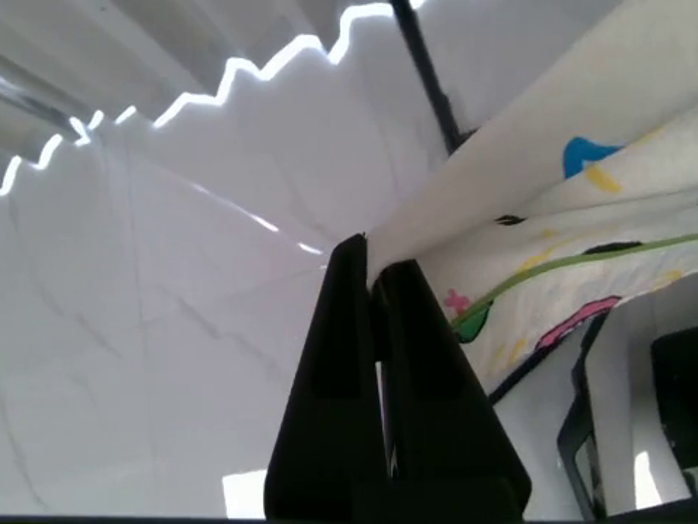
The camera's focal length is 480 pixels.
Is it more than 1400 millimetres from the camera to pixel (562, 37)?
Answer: No.
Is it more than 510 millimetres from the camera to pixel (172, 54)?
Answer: Yes.
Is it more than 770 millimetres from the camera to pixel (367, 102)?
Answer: Yes.
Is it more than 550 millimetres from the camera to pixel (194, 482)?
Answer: Yes.
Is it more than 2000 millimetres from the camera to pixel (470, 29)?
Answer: No.
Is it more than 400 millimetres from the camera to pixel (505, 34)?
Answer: Yes.
